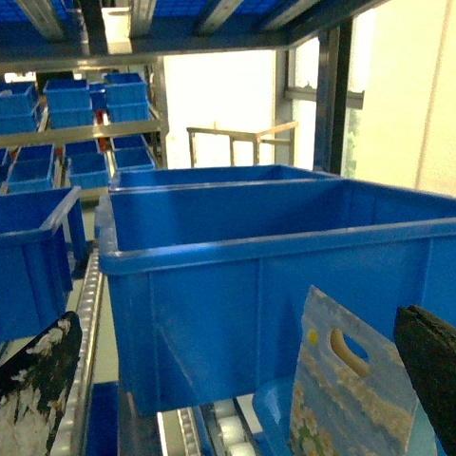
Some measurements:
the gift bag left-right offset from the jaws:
right by 0.09 meters
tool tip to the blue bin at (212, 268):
0.23 meters
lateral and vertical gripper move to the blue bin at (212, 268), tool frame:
left by 0.01 meters and down by 0.12 meters
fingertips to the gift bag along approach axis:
0.08 meters
